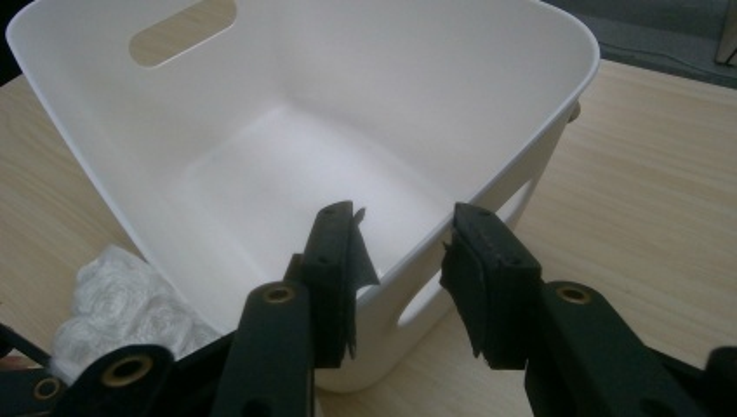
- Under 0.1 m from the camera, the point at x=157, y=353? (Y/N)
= Y
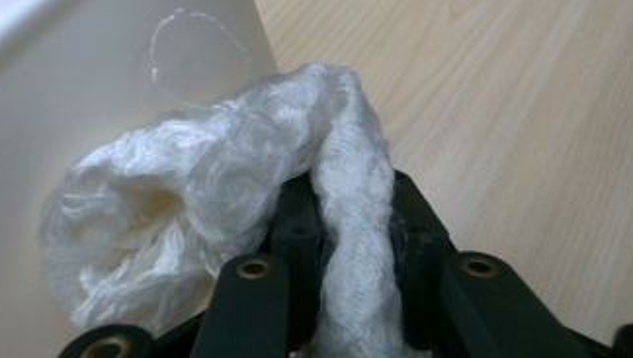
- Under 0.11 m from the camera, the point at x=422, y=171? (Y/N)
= N
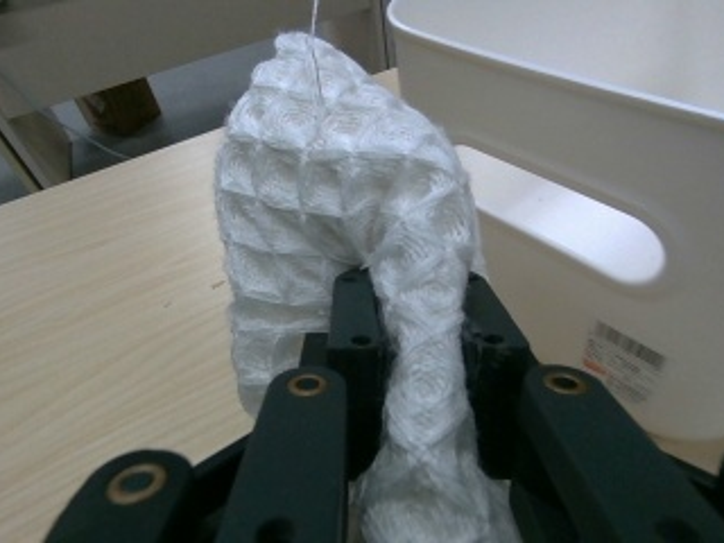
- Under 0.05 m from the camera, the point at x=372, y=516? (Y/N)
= N
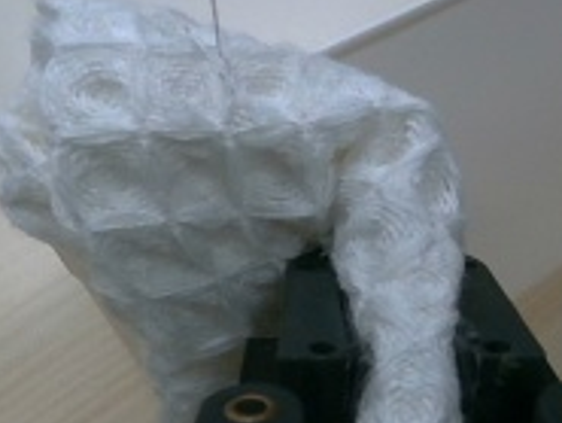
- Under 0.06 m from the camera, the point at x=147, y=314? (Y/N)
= N
